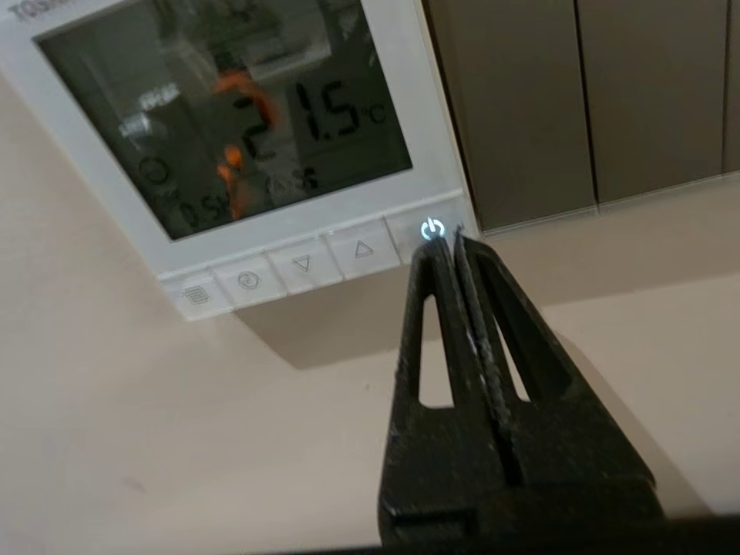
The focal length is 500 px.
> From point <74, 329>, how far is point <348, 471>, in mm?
Approx. 113 millimetres.
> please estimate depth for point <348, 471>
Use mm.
Approx. 200 millimetres.
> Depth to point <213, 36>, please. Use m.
Approx. 0.095 metres.
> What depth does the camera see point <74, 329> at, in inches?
Approx. 6.3 inches.
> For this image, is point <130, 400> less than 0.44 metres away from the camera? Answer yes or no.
Yes.
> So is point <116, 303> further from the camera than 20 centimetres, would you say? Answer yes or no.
No.
